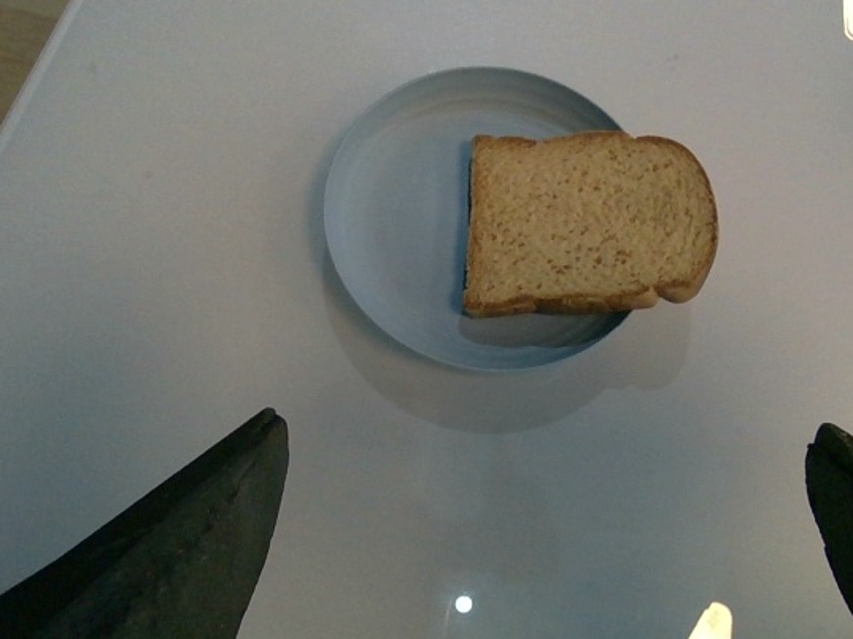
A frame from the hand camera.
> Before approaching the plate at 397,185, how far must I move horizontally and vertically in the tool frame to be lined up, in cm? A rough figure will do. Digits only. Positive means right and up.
[-6, -6]
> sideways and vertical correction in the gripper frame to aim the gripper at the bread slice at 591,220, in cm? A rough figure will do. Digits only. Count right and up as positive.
[5, -7]
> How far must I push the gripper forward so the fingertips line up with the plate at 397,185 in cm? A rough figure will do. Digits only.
30
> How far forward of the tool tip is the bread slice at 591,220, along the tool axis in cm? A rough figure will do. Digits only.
26
